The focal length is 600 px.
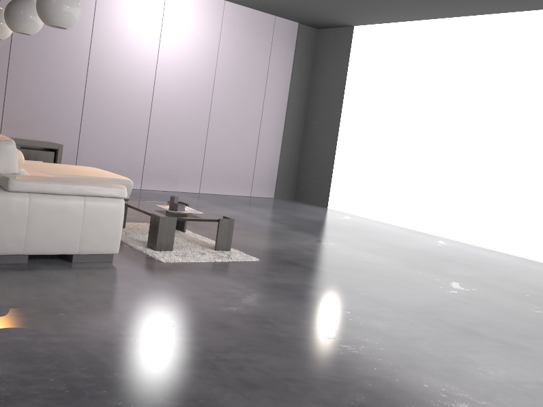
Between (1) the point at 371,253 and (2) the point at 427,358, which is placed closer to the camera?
(2) the point at 427,358

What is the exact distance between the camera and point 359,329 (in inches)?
134

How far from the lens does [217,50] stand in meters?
9.19

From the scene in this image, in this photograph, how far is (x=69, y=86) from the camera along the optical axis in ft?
25.9

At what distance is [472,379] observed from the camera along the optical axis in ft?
9.45

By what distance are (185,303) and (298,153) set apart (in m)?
7.33

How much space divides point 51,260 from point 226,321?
1.43 m

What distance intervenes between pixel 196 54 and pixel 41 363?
719 centimetres

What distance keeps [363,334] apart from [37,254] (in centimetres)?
207

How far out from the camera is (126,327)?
9.52 ft

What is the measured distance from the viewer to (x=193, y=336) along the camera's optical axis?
2.91 metres

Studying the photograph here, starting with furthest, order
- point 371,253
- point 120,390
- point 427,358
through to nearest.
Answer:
point 371,253 > point 427,358 > point 120,390

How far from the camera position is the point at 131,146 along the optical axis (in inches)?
338

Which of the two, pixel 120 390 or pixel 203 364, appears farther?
pixel 203 364

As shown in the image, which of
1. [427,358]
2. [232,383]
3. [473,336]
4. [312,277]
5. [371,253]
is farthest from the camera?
[371,253]

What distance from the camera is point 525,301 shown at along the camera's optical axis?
481 centimetres

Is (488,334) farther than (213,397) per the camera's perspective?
Yes

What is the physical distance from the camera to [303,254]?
5.47 metres

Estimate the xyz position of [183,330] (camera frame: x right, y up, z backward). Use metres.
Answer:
(-0.43, -0.62, -2.98)

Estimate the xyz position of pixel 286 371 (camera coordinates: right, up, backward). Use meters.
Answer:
(0.06, -0.72, -2.65)

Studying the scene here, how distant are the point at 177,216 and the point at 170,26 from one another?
4.71 metres

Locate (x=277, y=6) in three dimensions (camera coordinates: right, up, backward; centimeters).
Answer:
(9, 299, -903)

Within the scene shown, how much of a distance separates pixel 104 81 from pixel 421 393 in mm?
6763
